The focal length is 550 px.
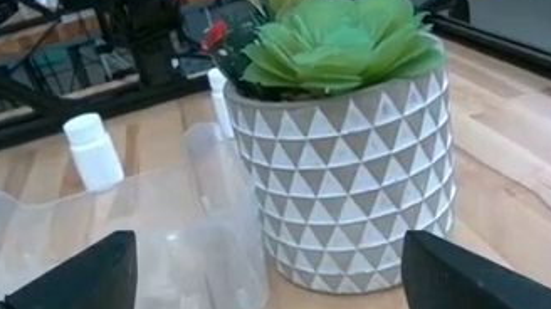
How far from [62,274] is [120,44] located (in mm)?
667

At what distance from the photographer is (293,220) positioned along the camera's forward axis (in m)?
0.32

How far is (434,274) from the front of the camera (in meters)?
0.09

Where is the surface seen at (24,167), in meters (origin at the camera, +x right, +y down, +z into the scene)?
(-0.308, 0.015, 0.644)

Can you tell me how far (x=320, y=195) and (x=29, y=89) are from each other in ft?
1.79

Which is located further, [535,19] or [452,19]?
[535,19]

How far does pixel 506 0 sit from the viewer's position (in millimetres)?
3787

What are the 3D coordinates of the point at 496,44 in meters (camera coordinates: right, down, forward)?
(0.246, -0.123, 0.634)

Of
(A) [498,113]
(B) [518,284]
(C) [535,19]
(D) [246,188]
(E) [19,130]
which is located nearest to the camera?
(B) [518,284]

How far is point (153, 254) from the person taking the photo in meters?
0.29

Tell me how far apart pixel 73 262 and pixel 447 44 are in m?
0.68

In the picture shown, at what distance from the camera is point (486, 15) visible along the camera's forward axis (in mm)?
3607

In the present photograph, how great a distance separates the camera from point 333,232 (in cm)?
31.5

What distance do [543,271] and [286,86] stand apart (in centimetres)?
18.5

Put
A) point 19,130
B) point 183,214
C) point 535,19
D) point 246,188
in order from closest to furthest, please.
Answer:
point 246,188
point 183,214
point 19,130
point 535,19

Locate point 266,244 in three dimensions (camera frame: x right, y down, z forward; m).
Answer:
(-0.007, 0.060, 0.363)

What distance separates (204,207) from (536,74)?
360 mm

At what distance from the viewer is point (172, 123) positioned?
0.67m

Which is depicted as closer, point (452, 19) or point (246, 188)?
point (246, 188)

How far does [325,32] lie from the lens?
297 mm

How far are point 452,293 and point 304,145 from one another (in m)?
0.20

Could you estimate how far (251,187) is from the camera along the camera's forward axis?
333 millimetres

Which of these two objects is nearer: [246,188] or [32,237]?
[246,188]
